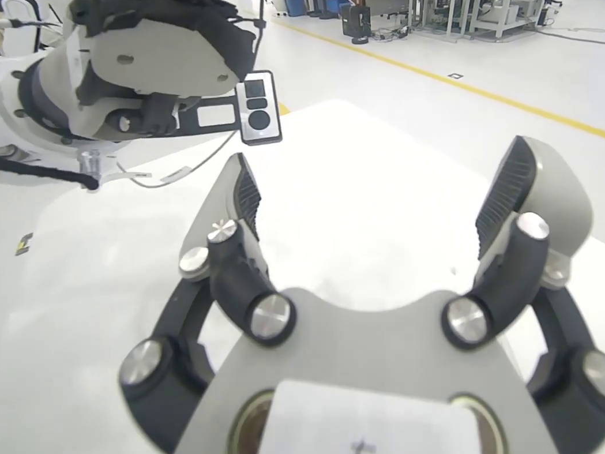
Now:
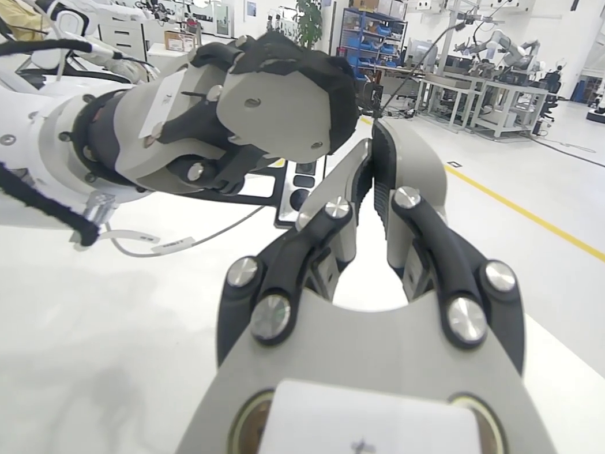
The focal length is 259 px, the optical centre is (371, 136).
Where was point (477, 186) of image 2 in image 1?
[481, 93]
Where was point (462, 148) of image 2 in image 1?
[463, 57]
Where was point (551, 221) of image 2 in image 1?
[555, 112]
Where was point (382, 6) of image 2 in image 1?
out of view
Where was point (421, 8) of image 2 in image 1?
out of view
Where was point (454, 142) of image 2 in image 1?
[453, 52]
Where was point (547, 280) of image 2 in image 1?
hidden
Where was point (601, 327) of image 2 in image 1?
[598, 193]
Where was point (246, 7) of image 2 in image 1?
out of view
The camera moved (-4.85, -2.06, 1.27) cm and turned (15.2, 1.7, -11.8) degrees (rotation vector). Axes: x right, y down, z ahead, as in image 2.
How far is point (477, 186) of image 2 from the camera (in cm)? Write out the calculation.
In image 1: (481, 93)
Lens distortion: small
Corrected for the turn = (481, 93) rotated by (-15.2, -1.7, 11.8) degrees = (472, 184)
Shift in x = 472 - 477 = -5 px, too small to triangulate
Depth by eye: about 223.9 cm
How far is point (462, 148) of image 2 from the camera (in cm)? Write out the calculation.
In image 1: (463, 57)
Lens distortion: small
Corrected for the turn = (463, 57) rotated by (-15.2, -1.7, 11.8) degrees = (458, 147)
Shift in x = 458 - 462 = -4 px, too small to triangulate
Depth by eye: about 312.2 cm
